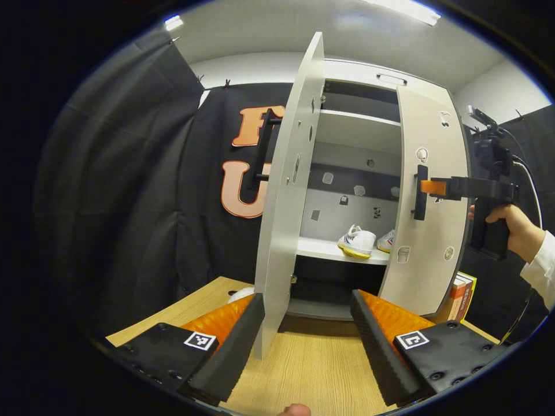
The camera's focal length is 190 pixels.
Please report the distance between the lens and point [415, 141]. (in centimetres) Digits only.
35.7
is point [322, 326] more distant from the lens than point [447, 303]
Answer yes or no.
yes
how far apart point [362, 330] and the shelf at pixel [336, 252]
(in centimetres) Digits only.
38.2
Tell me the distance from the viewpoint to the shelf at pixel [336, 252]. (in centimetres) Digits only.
45.4
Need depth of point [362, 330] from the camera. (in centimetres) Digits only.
8.8
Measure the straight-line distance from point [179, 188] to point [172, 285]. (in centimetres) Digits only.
59.5
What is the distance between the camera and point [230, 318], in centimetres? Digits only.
9.8
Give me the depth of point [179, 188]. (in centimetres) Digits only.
88.0
